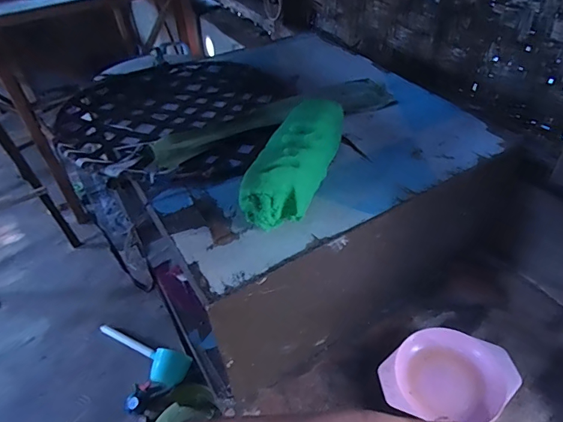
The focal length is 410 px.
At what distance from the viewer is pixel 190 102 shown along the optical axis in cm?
74.0

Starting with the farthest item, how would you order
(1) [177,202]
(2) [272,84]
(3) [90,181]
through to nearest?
1. (3) [90,181]
2. (2) [272,84]
3. (1) [177,202]

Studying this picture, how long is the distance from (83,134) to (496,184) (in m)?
0.661

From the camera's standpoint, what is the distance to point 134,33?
2458mm

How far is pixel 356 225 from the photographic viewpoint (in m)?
0.495

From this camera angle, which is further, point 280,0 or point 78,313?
point 78,313

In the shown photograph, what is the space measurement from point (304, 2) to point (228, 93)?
2.163 feet

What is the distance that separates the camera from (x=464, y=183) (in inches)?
22.42

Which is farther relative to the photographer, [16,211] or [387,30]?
[16,211]

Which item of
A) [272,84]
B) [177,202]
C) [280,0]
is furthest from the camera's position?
[280,0]

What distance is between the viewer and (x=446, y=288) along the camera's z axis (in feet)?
2.275

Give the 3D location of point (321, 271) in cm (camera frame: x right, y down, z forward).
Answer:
(4.9, 7.4, 50.1)

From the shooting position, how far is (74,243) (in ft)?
6.440

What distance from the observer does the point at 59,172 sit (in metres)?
1.961

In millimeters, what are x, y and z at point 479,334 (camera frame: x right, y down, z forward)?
(312, 195, 628)

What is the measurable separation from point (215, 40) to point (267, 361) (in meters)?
1.512

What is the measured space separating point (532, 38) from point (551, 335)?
0.518 meters

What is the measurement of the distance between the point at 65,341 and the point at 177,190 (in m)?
1.293

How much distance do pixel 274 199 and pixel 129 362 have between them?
1312 mm

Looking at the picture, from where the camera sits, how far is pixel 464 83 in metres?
0.892

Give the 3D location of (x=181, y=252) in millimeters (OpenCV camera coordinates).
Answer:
(-112, 47, 479)

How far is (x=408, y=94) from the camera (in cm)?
72.1
